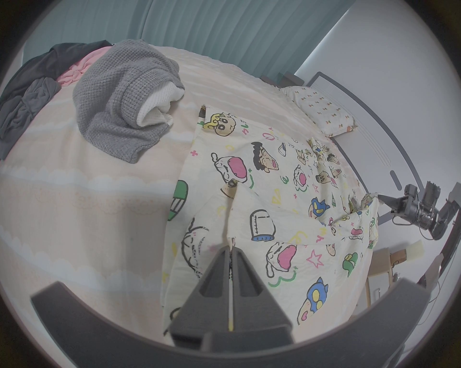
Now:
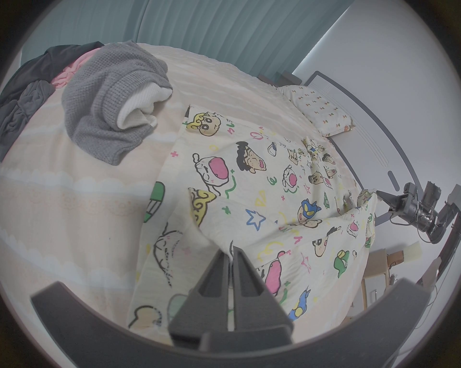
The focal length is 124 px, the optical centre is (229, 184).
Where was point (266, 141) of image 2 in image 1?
[277, 141]
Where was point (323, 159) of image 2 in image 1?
[328, 160]
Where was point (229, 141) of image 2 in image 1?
[243, 141]
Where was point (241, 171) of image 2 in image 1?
[258, 170]
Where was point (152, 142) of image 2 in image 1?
[170, 141]
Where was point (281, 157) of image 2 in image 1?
[290, 157]
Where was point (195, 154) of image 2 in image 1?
[213, 154]
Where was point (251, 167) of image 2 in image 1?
[265, 167]
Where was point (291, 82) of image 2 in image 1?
[294, 83]
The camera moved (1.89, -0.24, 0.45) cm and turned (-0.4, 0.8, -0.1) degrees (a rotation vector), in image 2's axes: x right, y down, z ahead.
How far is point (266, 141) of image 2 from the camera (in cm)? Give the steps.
Same point in image 1: (277, 141)
Lens distortion: small
With the camera's turn undone = (277, 141) rotated by (0.4, -0.8, 0.1) degrees = (275, 140)
Parallax in x = 275 - 266 = 9 px, too small to triangulate
Depth ≈ 21.4 cm
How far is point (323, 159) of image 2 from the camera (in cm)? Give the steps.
Same point in image 1: (328, 160)
Lens distortion: too large to triangulate
Depth ≈ 38.0 cm
